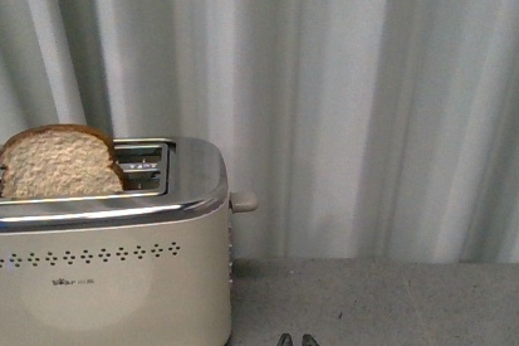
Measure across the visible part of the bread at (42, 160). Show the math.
Real size: about 9.1 cm
Edge pixels: (0, 162), (114, 159)
Size in the image = sqrt((114 - 0)^2 + (162 - 159)^2) = 114 px
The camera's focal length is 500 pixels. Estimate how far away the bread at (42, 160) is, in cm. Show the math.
Distance = focal length * real size / size in the image = 500 * 9.1 / 114 = 39.9 cm
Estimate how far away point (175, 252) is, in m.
0.39
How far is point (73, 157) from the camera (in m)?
0.40
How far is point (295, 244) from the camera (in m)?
0.68
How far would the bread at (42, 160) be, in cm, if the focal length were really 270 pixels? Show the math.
Distance = focal length * real size / size in the image = 270 * 9.1 / 114 = 21.6 cm
